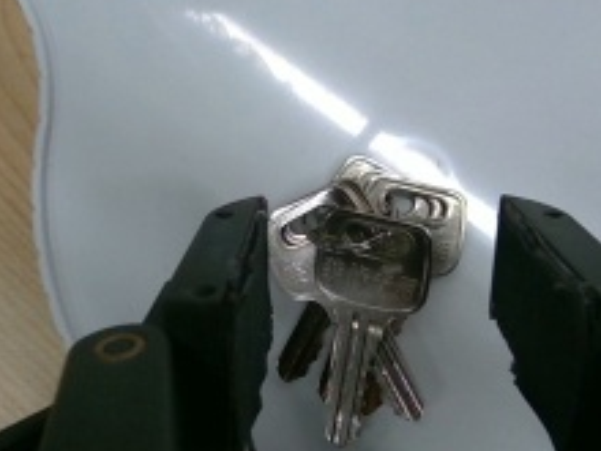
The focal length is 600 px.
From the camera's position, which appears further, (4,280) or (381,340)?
(4,280)

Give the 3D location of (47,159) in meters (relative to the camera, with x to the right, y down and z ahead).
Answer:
(-0.058, -0.015, 0.140)

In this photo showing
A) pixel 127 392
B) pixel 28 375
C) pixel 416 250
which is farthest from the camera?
pixel 28 375

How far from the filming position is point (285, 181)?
0.463 feet

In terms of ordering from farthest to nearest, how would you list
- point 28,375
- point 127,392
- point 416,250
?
point 28,375
point 416,250
point 127,392

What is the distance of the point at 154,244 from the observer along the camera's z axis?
13.9 cm

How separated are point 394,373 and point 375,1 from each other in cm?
8.7

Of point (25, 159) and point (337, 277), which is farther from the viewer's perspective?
point (25, 159)

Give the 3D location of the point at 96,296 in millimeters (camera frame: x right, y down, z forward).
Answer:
(-45, 16, 136)

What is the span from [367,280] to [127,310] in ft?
0.18

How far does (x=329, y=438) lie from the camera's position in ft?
0.43

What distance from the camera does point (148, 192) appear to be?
0.462ft

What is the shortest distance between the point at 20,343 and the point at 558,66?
147 millimetres

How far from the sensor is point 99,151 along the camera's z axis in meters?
0.14

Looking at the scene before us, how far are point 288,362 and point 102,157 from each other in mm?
64

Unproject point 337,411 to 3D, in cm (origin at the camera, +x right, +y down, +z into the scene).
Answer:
(0.8, 4.1, 13.1)

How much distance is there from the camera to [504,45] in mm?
139

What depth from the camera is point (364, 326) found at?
12.9 centimetres

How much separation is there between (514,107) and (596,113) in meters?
0.02

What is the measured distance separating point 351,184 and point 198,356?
0.07 metres

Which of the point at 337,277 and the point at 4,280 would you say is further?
the point at 4,280

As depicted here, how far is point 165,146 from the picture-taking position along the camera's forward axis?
0.14 m

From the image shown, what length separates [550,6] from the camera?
13.8 cm
